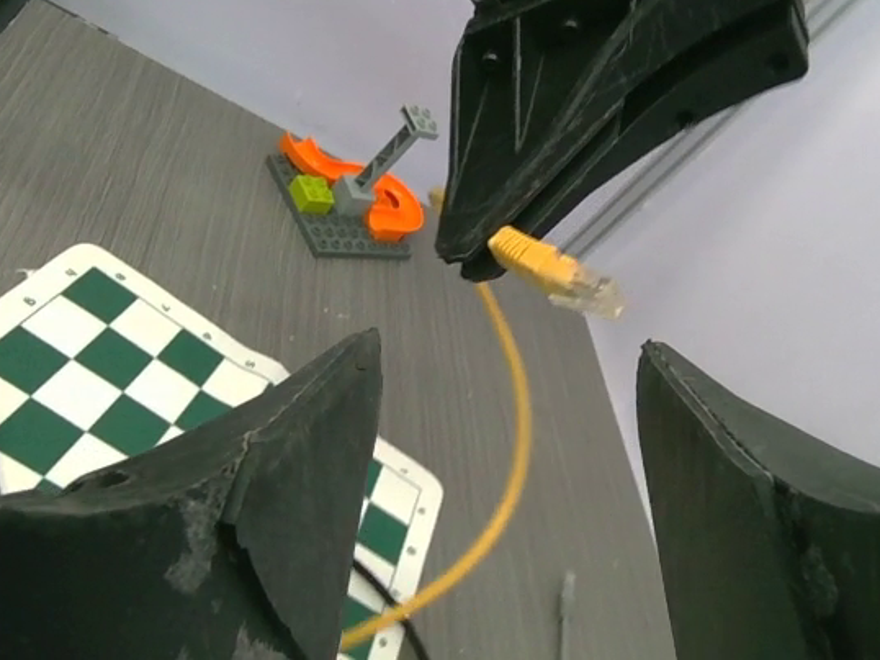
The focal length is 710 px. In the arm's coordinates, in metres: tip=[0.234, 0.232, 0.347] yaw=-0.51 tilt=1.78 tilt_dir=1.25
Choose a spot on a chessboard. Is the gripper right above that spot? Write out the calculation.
Chessboard: at (105, 369)
Where the gripper would land: below the image
Error right in the image: about -0.059 m
Error up in the image: about 0.226 m
Image right, in the arm's axes = (cos(yaw), sin(yaw)) = (cos(-0.51), sin(-0.51)) = (0.873, -0.488)
Image up, in the arm's axes = (-sin(yaw), cos(yaw)) = (0.488, 0.873)
Move = error right * image right + error up * image up = -0.059 * (0.873, -0.488) + 0.226 * (0.488, 0.873) = (0.059, 0.226) m
Target = tip + move = (0.234, 0.232) + (0.059, 0.226) = (0.293, 0.458) m
Distance to move = sqrt(0.059^2 + 0.226^2) = 0.234 m
Lined up (within 0.02 m)? 0.234 >= 0.02, so no
